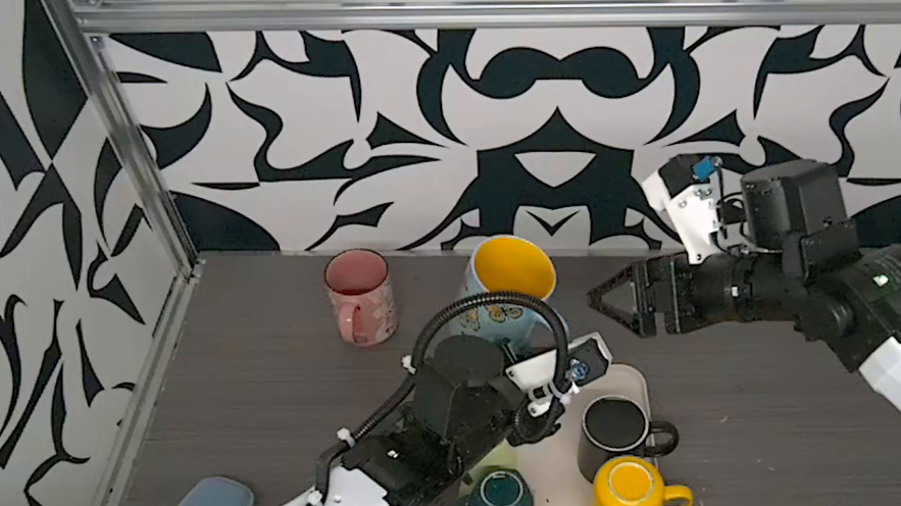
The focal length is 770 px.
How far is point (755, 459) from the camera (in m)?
1.01
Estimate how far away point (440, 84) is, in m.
1.06
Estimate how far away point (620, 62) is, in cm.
103.2
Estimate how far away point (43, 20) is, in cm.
93.4
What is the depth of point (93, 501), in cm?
102.4
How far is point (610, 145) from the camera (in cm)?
113.8
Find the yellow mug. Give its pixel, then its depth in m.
(633, 502), 0.859 m
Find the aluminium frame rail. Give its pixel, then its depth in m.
(87, 12), 0.943 m
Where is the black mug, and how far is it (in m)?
(614, 427), 0.924 m
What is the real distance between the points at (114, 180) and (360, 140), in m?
0.35
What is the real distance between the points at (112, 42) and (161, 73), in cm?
6.5
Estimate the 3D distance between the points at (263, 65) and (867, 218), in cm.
94.0
